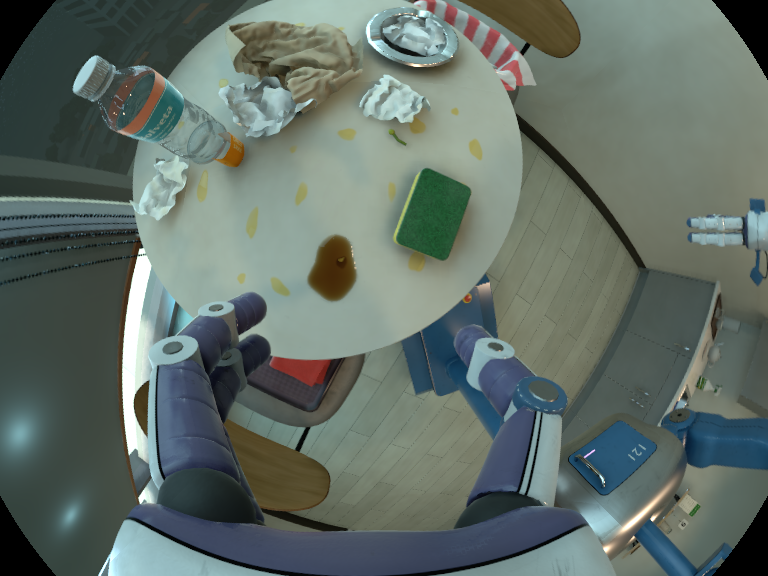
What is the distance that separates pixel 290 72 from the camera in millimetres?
242

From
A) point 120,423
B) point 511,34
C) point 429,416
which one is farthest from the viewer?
point 429,416

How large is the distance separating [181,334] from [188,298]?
0.311 metres

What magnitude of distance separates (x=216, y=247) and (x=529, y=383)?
356mm

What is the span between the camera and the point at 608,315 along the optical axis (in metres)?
1.670

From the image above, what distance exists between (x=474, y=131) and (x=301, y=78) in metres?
0.232

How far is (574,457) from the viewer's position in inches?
12.28

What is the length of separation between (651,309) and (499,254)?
1.574 metres

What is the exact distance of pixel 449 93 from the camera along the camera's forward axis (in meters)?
0.284

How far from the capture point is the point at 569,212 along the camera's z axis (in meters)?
1.455

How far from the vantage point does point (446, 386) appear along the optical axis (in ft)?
4.186

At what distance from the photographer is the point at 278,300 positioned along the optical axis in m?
0.315

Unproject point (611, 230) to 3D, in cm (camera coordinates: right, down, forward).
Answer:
(183.1, -46.3, 152.4)

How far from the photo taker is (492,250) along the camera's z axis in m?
0.332

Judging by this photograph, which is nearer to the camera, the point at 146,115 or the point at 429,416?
the point at 146,115

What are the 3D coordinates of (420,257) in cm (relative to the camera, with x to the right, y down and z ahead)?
(4.5, -3.8, 32.4)

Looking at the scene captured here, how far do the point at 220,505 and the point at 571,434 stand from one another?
8.351 feet

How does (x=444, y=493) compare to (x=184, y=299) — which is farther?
(x=444, y=493)

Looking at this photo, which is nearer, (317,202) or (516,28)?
(317,202)

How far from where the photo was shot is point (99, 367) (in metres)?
0.355

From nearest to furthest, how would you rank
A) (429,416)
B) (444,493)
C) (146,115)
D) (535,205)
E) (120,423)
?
(146,115), (120,423), (535,205), (429,416), (444,493)

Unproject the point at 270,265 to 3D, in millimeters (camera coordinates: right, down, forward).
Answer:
(-141, -28, 306)

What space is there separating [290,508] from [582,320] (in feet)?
7.052
